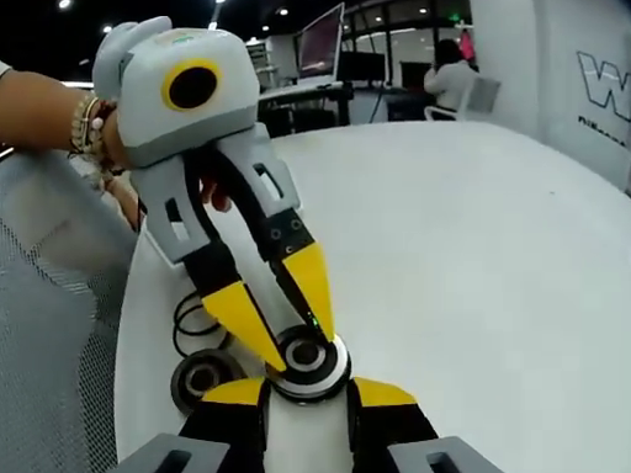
farther from camera: point <271, 266> or point <402, 217>?
=> point <402, 217>
I need to know: is point <353, 261> over 10 inches from the camera? Return a boolean.
=> false
How much distance separates the camera from point <206, 245>?
=> 4.5 inches
